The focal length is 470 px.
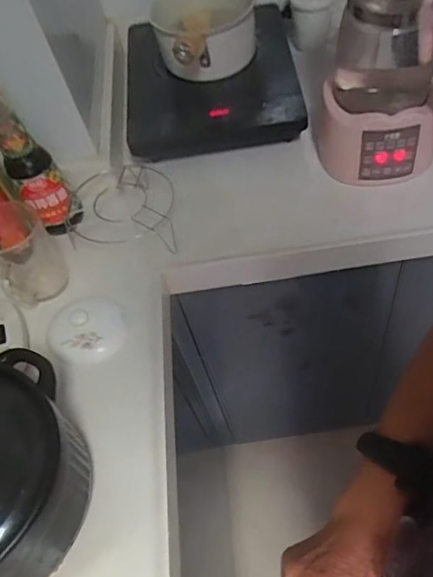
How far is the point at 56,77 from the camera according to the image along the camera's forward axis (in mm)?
743

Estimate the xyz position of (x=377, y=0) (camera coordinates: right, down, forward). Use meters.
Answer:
(0.197, -0.325, 0.633)

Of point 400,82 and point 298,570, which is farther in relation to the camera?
point 400,82

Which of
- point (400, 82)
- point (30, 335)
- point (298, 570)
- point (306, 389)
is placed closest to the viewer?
point (298, 570)

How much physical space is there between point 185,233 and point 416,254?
0.341 metres

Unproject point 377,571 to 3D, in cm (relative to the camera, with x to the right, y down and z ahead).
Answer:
(12.3, 21.6, 30.9)

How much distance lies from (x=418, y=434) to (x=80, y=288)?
0.549 metres

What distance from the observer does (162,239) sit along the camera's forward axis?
2.342 ft

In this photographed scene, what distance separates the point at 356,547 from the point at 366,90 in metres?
0.656

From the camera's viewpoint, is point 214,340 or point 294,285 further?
point 214,340

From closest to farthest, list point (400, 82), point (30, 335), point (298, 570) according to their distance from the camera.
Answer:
point (298, 570)
point (30, 335)
point (400, 82)

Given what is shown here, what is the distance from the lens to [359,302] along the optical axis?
807 millimetres

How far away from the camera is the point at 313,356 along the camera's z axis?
95.1 cm

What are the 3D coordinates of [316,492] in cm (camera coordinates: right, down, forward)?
(26.5, 54.5, 114.7)

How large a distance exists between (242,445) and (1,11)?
950 millimetres

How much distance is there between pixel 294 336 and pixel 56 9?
730 mm

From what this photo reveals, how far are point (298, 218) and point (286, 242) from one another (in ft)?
0.234

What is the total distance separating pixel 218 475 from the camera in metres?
1.187

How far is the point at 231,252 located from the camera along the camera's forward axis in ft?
2.321

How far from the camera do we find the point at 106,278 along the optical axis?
74.7cm

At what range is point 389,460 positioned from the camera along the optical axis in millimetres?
356

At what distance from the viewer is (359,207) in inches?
29.59

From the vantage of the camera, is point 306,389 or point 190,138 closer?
point 190,138
